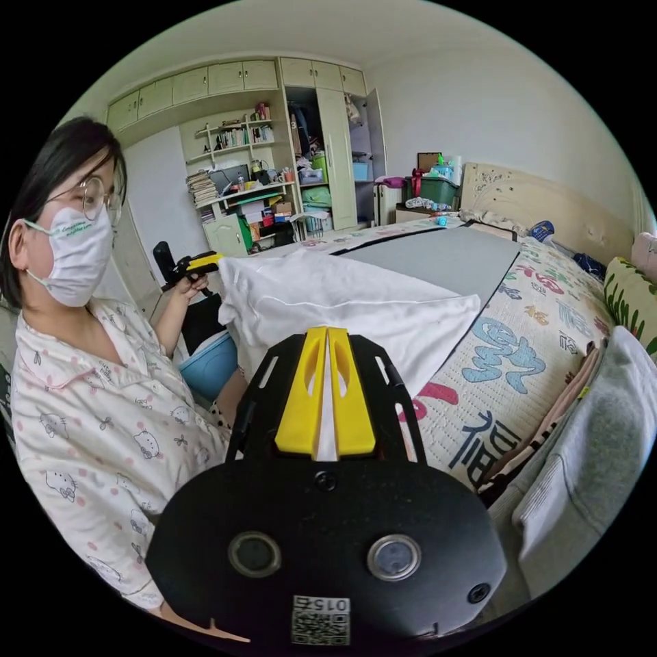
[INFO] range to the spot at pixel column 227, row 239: 242 centimeters
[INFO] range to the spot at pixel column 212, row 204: 206 centimeters
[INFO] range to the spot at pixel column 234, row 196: 220 centimeters
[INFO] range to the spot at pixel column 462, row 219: 160 centimeters
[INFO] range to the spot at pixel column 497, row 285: 47 centimeters
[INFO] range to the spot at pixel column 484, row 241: 92 centimeters
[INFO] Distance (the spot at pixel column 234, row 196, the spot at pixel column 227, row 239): 65 centimeters
